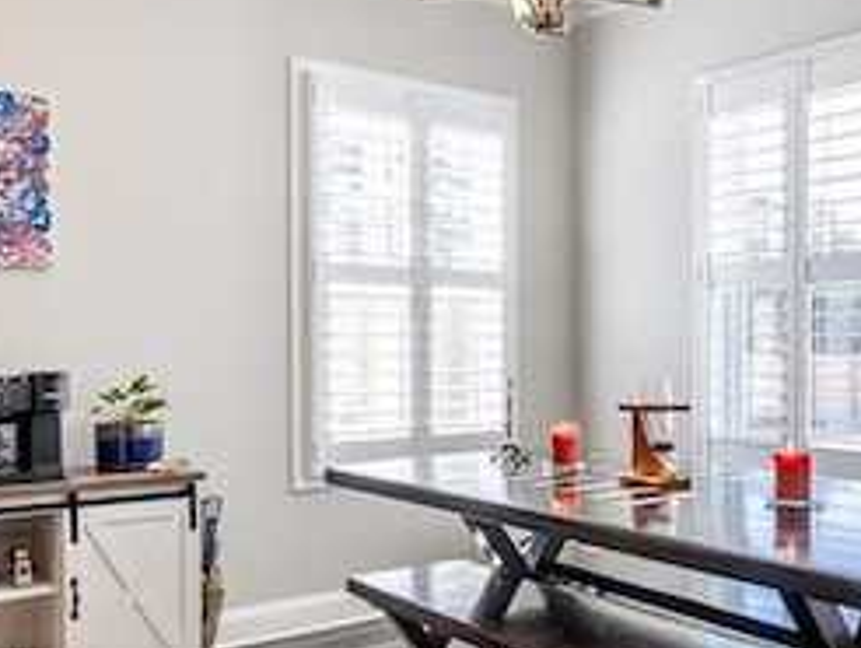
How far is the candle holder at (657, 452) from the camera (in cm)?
279.5
